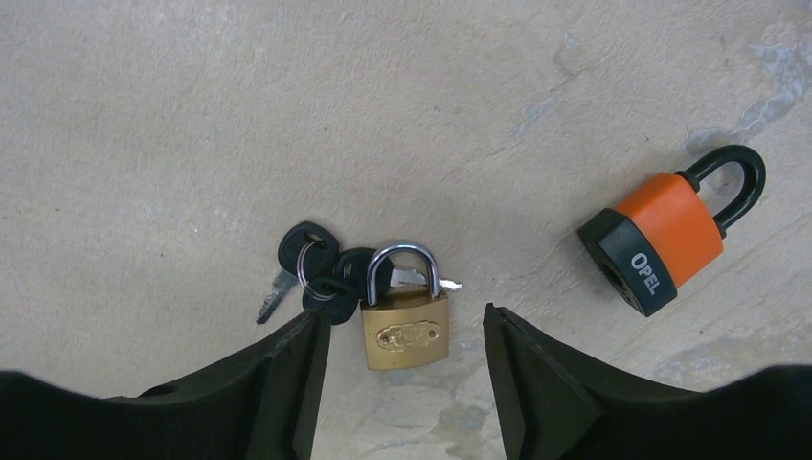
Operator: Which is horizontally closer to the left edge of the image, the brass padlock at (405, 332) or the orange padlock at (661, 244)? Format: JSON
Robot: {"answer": "the brass padlock"}
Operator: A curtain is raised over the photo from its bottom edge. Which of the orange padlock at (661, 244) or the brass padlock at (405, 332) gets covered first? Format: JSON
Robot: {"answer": "the brass padlock"}
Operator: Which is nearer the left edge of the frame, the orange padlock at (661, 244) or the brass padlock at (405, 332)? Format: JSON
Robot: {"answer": "the brass padlock"}
